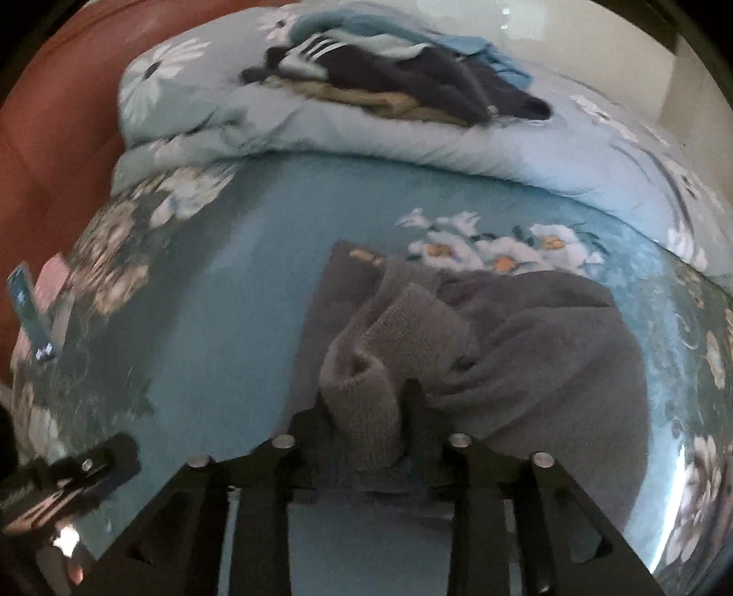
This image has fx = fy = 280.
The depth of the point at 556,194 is 29.5 centimetres.
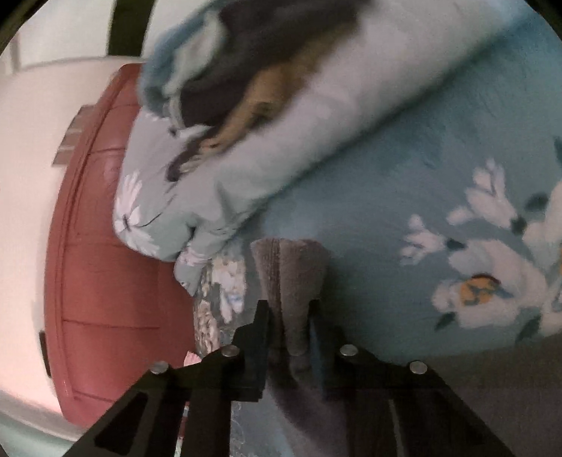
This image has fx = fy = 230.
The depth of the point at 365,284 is 15.5 centimetres.
